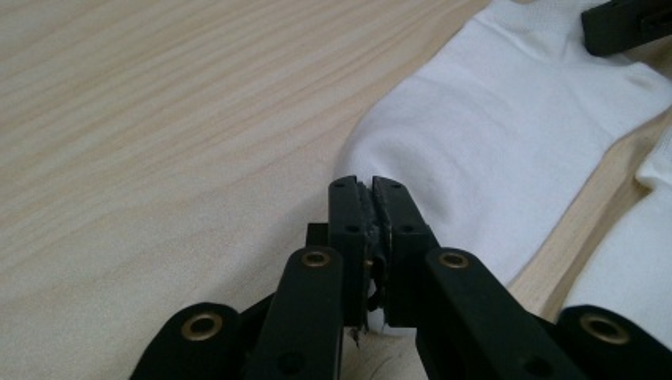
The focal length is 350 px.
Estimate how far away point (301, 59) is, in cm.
14.9
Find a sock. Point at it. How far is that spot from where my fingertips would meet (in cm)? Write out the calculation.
Where the fingertips would meet: at (365, 213), depth ≈ 11.4 cm
Sock: at (490, 132), depth ≈ 13.1 cm
Forward = object depth - fingertip depth = 13.1 - 11.4 = 1.7 cm
Right of the fingertips ≈ 4.9 cm
Down from the fingertips ≈ -3.0 cm
Total distance = √(forward² + right² + down²) = √(1.7² + 4.9² + (-3.0)²) = 6.0 cm
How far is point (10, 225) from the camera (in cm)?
10.2
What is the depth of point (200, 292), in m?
0.10
